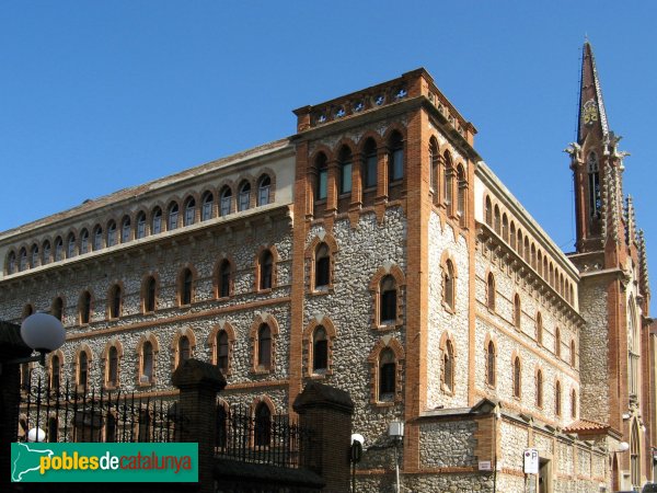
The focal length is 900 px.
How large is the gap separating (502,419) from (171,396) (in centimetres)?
1377

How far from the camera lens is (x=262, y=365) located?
31703 millimetres

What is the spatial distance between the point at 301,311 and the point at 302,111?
727 cm

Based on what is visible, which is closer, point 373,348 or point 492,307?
point 373,348

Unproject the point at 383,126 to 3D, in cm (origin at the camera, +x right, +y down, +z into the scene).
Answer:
(185, -402, 3031)

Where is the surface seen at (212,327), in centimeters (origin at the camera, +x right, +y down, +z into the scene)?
(-428, 299, 3356)

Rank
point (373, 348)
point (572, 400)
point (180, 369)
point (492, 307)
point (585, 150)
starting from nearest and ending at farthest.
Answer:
point (180, 369)
point (373, 348)
point (492, 307)
point (572, 400)
point (585, 150)

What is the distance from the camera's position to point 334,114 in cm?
3167

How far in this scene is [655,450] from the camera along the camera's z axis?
56625 millimetres

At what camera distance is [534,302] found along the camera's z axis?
1633 inches

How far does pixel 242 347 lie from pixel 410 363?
7.25 m

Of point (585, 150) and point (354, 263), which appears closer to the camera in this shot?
point (354, 263)

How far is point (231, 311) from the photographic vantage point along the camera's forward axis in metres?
33.1

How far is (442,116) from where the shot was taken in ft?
100

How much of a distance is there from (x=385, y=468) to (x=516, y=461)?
3.93 m

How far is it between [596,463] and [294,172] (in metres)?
16.4

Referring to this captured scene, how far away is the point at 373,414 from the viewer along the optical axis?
28266 mm

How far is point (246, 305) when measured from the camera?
107ft

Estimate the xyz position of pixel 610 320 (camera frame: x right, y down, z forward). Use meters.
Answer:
(15.03, 3.94, 48.25)

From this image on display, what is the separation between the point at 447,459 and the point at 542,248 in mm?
19904

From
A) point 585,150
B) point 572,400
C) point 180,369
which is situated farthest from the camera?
point 585,150

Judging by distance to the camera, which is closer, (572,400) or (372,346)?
(372,346)

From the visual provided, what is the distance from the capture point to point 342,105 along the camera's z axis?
1240 inches
